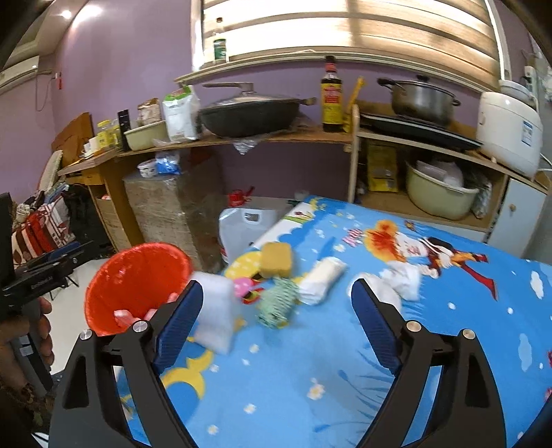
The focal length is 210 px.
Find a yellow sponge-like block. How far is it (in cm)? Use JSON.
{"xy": [276, 260], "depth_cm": 33.2}
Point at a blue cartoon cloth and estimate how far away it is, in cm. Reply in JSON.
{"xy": [307, 383], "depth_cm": 19.5}
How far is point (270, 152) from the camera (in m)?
0.866
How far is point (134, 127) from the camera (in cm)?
75.3
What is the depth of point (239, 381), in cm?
19.8
